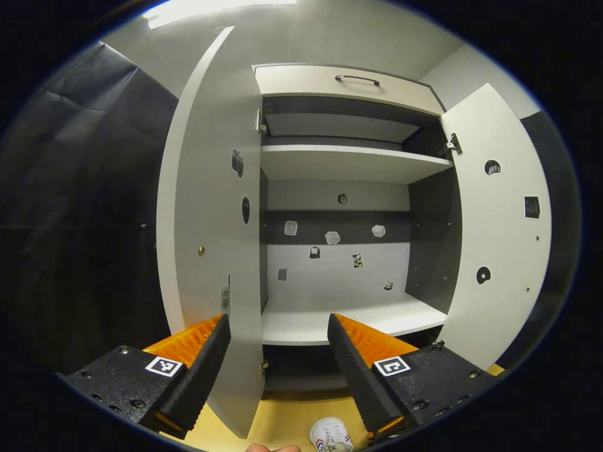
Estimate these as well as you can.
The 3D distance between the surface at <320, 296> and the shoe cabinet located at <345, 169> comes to 41.9cm.
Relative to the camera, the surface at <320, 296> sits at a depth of 58.0cm.
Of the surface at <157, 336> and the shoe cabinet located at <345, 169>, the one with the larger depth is the surface at <157, 336>.
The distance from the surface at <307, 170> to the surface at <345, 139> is 24.2cm.
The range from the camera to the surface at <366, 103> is 39.9cm.
